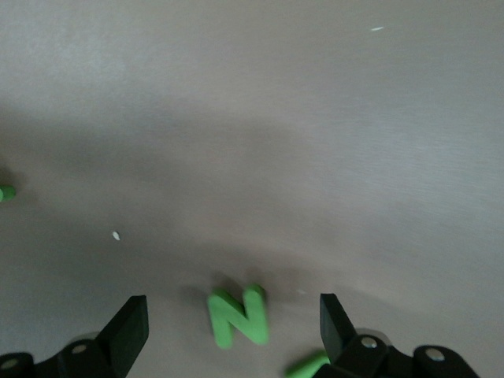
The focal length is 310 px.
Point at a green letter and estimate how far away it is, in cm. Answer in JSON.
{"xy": [228, 313], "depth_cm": 17.1}
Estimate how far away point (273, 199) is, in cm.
16.5
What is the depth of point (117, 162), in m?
0.17
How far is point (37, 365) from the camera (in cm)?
10.4
